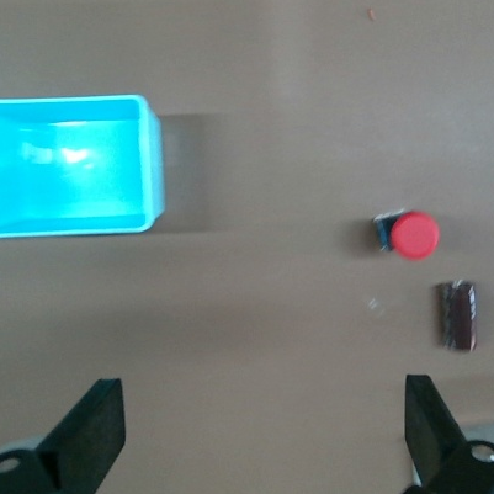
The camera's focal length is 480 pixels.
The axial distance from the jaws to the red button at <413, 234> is 21.9 cm.
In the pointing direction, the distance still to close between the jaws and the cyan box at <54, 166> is 28.5 cm.
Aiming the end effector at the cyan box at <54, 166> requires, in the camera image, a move up.
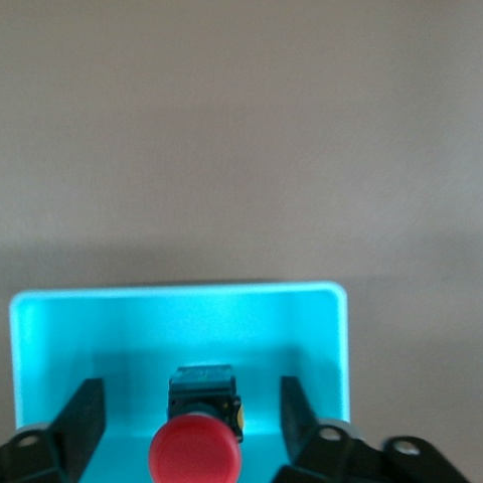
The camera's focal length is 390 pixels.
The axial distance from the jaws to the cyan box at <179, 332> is 6.9 cm.
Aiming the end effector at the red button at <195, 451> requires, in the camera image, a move down.
